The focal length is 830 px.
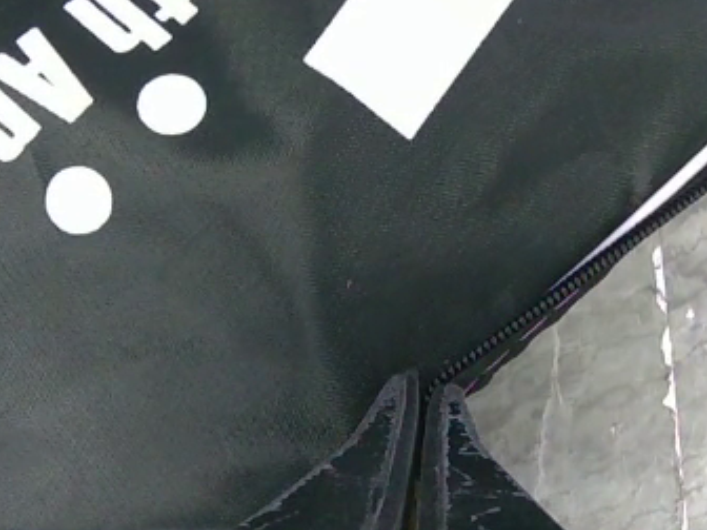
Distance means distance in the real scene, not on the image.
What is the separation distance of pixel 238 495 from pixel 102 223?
6.4 centimetres

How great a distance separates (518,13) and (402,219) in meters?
0.05

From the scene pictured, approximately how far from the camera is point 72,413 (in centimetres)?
17.6

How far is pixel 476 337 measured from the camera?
0.18 metres

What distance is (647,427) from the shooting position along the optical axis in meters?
0.22

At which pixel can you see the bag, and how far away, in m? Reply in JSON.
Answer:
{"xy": [215, 211], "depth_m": 0.180}

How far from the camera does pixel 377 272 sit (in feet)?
0.59

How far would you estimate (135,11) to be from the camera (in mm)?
182

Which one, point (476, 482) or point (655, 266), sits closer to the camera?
point (476, 482)

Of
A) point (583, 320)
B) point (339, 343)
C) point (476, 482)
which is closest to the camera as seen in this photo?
point (476, 482)

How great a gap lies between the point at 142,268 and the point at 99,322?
14mm

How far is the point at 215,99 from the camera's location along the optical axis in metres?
0.18

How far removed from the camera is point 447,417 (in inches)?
4.72

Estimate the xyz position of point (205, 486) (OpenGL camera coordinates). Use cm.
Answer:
(-3.1, -4.7, -17.8)

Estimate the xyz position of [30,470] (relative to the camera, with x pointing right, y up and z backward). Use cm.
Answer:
(-6.5, -4.2, -17.6)

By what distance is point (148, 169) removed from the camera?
180 mm

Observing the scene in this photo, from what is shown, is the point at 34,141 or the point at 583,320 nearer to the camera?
the point at 34,141

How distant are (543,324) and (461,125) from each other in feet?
0.18
